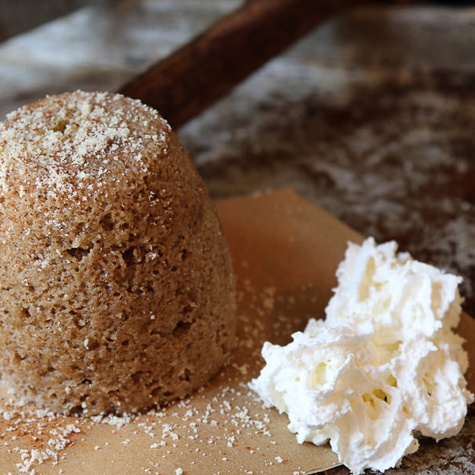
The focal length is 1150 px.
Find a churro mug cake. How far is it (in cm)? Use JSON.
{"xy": [95, 257], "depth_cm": 29.9}
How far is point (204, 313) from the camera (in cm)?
31.9
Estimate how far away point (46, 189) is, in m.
0.296
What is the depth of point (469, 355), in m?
0.334
